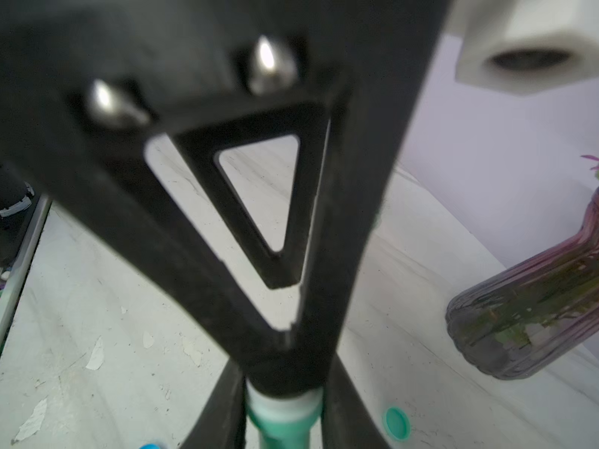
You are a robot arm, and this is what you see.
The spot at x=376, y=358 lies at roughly 12 inches from the camera.
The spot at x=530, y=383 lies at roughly 14 inches from the camera.
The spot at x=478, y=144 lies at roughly 21 inches from the camera.
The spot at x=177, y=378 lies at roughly 10 inches from the camera.
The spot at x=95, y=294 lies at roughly 11 inches from the camera.
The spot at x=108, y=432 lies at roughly 8 inches from the camera.
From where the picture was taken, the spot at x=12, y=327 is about 9 inches away.
